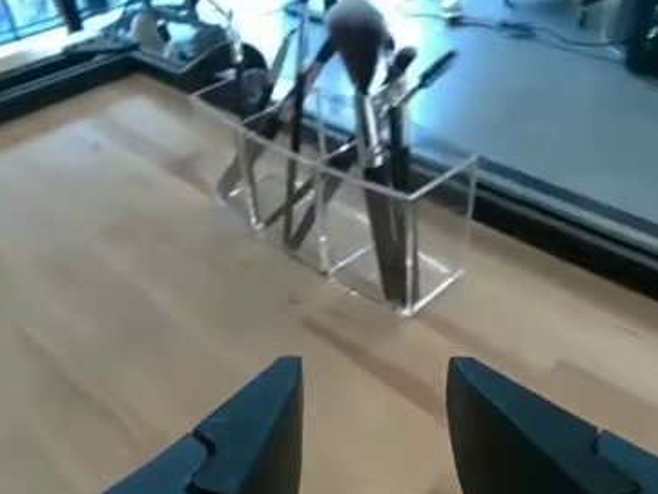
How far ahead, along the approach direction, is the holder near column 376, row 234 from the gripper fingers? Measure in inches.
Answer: 8in
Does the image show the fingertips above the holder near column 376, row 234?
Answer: no
